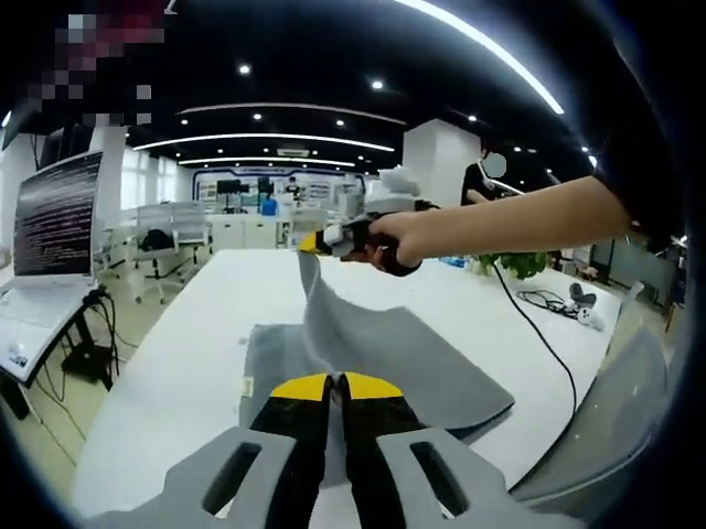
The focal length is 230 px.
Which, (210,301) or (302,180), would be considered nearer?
(210,301)

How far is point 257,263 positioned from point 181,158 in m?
6.637

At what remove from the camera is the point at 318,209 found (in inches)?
117.63

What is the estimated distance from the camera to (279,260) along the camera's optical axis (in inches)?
37.03

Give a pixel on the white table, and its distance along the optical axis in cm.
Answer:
[209,320], 43.6 cm

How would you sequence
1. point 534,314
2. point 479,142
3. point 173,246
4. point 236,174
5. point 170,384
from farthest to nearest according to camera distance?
1. point 236,174
2. point 479,142
3. point 173,246
4. point 534,314
5. point 170,384

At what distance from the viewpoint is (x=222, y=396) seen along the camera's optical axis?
0.253 metres

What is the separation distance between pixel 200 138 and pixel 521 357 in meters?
5.978

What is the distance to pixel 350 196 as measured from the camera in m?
3.795

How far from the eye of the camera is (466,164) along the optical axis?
11.045 feet

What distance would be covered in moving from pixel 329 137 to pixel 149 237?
4450 mm

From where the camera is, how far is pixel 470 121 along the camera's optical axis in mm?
3008

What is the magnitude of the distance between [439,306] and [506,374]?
0.306 meters

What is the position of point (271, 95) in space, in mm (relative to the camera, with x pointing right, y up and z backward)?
(-1217, 2828, -2913)

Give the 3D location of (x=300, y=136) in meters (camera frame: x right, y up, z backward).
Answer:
(-1.059, 3.056, -4.728)

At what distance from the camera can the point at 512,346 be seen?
411 millimetres

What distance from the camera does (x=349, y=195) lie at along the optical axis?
12.498 feet

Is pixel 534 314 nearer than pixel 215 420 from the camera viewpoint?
No
